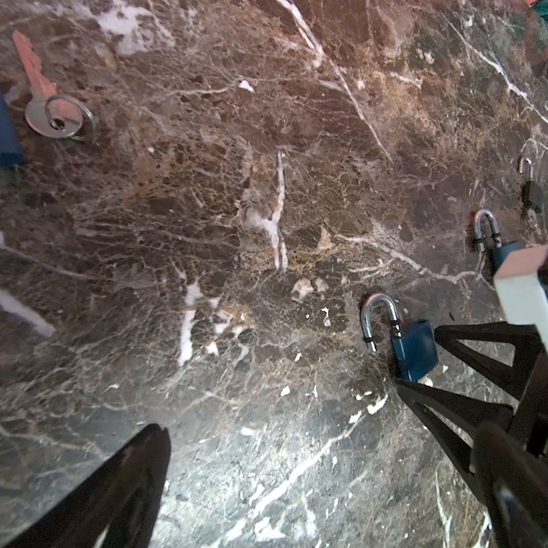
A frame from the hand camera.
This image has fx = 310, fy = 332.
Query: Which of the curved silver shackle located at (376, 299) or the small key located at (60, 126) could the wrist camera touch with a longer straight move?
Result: The curved silver shackle.
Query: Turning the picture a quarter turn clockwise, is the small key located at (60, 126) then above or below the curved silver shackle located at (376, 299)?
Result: Above.
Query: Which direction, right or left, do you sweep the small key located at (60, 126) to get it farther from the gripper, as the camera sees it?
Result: Left.
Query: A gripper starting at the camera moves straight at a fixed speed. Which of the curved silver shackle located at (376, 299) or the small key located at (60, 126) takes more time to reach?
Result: The curved silver shackle.
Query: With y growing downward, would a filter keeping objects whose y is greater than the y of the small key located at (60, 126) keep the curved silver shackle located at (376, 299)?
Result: Yes.
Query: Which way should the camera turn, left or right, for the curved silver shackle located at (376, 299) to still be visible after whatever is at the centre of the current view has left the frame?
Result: Right.
